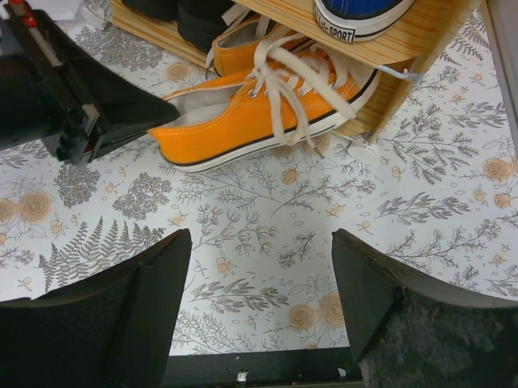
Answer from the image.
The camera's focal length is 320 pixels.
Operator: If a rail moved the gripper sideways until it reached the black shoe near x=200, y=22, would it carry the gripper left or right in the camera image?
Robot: left
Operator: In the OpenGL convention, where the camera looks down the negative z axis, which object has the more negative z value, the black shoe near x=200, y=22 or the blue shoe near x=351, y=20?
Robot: the black shoe
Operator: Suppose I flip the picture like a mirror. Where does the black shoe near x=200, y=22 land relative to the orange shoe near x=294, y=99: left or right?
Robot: right
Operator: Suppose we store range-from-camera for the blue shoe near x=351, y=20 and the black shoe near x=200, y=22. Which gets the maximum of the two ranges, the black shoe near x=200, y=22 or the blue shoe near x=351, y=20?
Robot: the black shoe
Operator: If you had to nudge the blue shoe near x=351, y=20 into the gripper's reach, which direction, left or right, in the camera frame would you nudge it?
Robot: left
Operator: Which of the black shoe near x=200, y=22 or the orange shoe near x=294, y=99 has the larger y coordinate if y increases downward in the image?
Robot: the orange shoe
